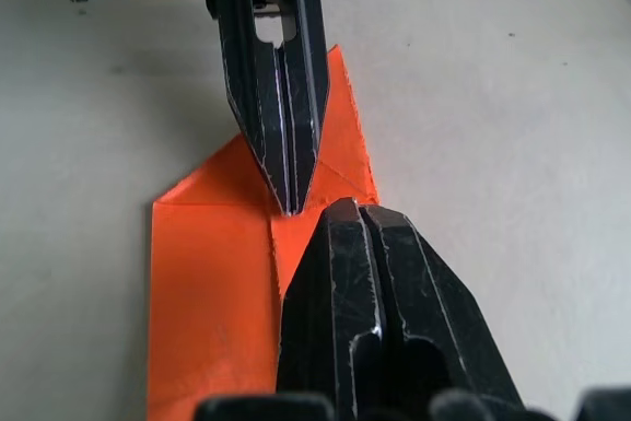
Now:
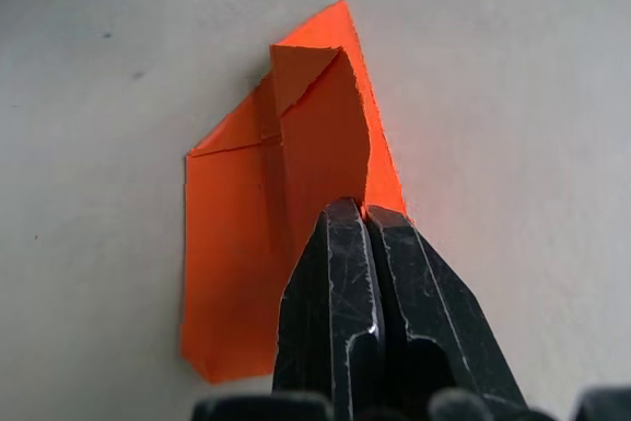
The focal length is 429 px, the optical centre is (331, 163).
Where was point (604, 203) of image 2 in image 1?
[557, 293]
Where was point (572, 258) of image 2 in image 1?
[529, 345]
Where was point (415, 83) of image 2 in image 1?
[397, 139]
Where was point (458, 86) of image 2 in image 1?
[437, 151]
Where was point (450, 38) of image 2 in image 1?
[432, 100]
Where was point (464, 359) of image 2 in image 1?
on the gripper
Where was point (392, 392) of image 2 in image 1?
on the gripper
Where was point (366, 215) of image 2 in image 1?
on the gripper
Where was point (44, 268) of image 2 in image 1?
out of view
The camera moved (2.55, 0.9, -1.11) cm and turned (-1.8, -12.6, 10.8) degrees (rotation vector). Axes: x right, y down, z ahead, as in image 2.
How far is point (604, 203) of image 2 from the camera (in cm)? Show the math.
Same point in image 1: (557, 293)
Lens distortion: small
With the camera's turn undone = (557, 293) rotated by (1.8, 12.6, -10.8) degrees = (717, 238)
Disparity in x = 717 − 604 = 113 px
Pixels from centre = 717 − 331 = 386 px
Depth = (focal length × move right − pixels from centre × move ahead) / disparity = (429 × 2.55 − 386 × (-1.11)) / 113 = (1093.95 − (-428.46)) / 113 = 1522.41 / 113 = 13.5 cm
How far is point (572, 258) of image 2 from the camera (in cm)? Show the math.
Same point in image 1: (529, 345)
Lens distortion: small
With the camera's turn undone = (529, 345) rotated by (1.8, 12.6, -10.8) degrees = (691, 300)
Disparity in x = 691 − 572 = 119 px
Pixels from centre = 691 − 331 = 360 px
Depth = (focal length × move right − pixels from centre × move ahead) / disparity = (429 × 2.55 − 360 × (-1.11)) / 119 = (1093.95 − (-399.6)) / 119 = 1493.55 / 119 = 12.6 cm
